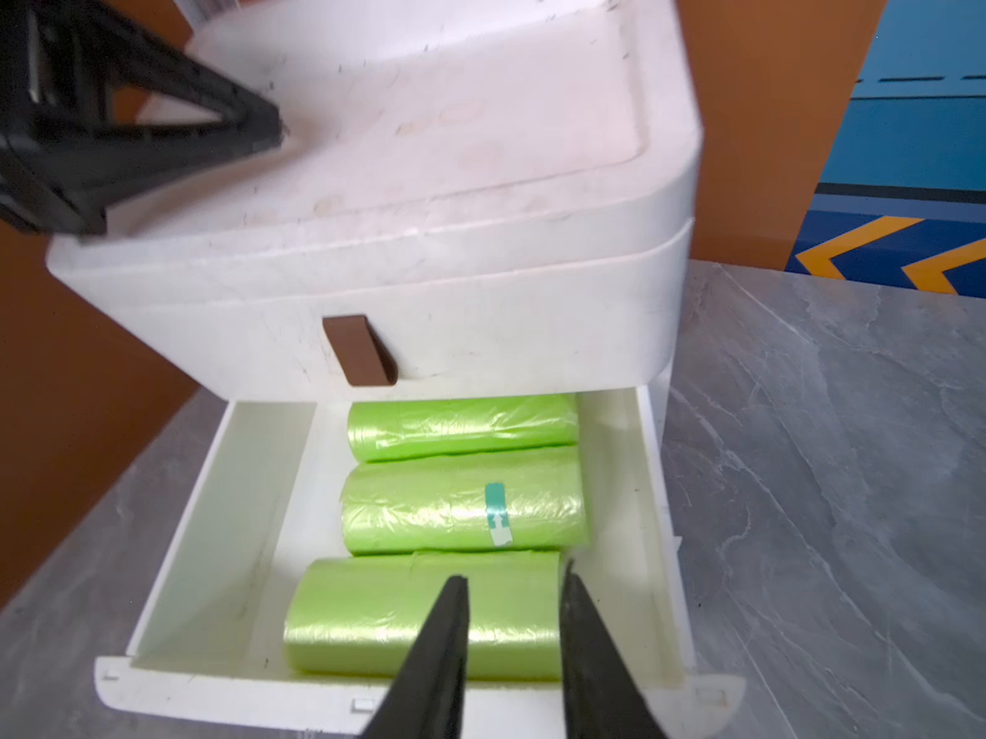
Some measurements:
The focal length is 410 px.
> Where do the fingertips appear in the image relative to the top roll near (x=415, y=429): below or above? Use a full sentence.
The fingertips appear below the top roll near (x=415, y=429) in the image.
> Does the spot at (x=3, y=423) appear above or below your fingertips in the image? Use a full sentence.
In the image, the spot at (x=3, y=423) is above the fingertips.
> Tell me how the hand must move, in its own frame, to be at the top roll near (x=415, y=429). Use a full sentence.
Move the gripper 5.7 cm to the left, 5.0 cm down and 13.3 cm forward.
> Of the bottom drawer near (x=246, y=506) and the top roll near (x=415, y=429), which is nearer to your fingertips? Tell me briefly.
It's the top roll.
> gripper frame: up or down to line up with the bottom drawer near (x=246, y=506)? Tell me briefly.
You'd move down.
